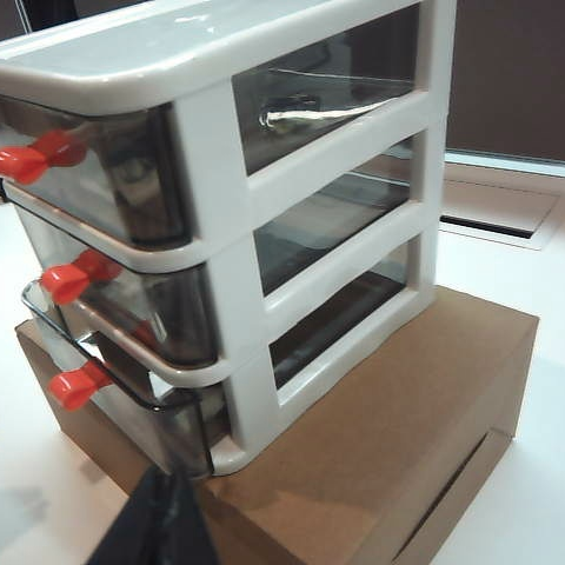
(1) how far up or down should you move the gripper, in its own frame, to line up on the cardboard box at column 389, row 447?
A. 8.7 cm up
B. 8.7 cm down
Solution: B. 8.7 cm down
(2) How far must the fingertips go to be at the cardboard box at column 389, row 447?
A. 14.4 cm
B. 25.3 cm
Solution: A. 14.4 cm
